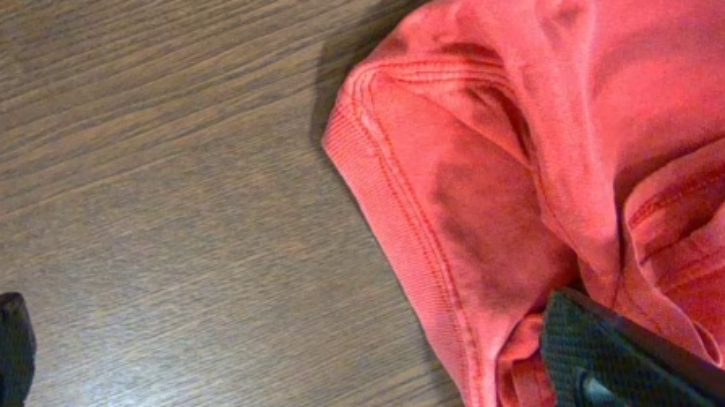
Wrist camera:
The axial distance from the jaws to the fabric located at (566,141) is ten centimetres.
The left-right offset of the fabric with respect to the end effector is ten centimetres right.
